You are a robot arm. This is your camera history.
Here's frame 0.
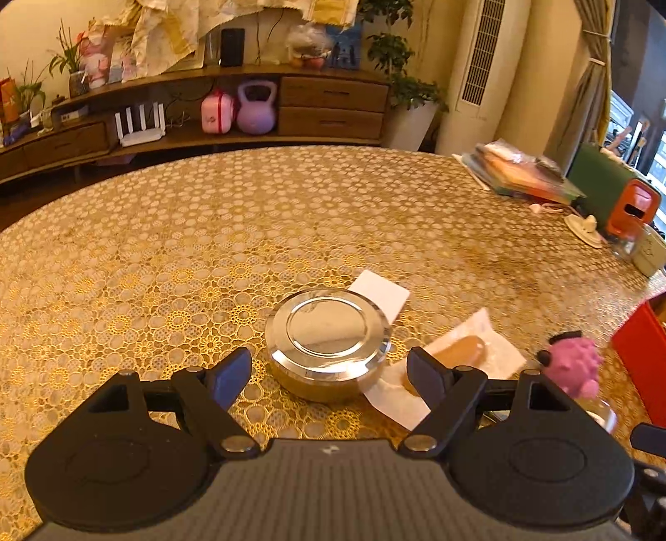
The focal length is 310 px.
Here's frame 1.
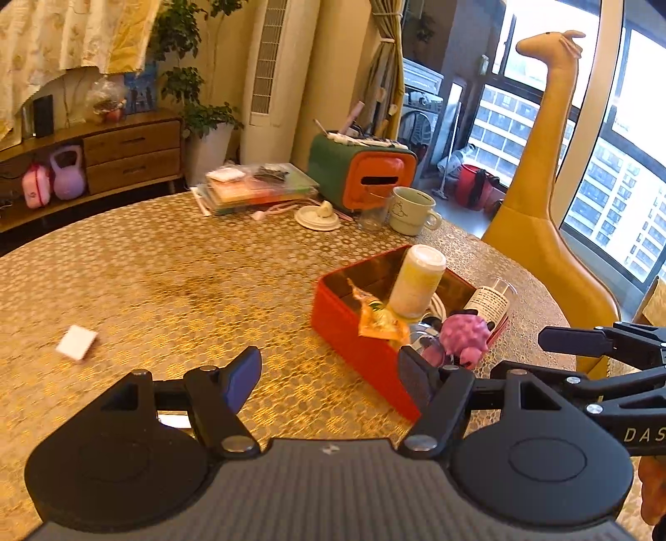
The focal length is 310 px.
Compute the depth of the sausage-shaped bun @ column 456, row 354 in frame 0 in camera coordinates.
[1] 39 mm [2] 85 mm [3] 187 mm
[3]
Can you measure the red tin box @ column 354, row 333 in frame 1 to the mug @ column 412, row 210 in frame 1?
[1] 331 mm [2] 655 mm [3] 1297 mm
[1]
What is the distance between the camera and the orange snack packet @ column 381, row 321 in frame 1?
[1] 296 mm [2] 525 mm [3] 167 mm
[1]
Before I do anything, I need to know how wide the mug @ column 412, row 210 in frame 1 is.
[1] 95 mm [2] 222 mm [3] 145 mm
[1]
